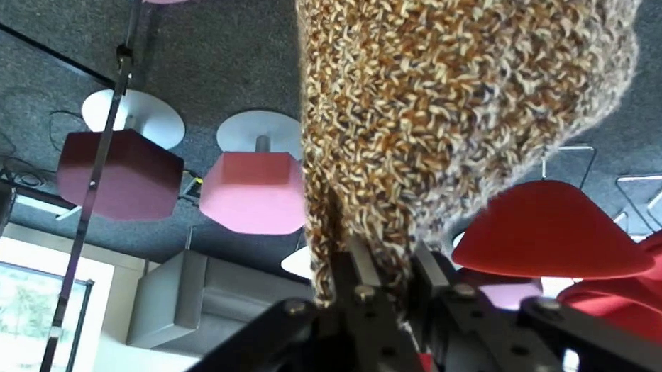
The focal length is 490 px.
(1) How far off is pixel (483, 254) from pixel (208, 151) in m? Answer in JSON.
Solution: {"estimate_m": 1.34}
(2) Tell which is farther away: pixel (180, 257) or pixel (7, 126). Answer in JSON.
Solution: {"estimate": "pixel (180, 257)"}
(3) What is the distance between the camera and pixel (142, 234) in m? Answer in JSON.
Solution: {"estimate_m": 3.17}
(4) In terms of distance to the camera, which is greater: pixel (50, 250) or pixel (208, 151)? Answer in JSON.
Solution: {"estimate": "pixel (50, 250)"}
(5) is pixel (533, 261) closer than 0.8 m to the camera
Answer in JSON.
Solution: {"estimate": false}
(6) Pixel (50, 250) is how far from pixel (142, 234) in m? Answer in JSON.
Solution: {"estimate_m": 0.67}
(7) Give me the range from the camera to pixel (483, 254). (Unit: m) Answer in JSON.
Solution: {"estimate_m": 1.93}
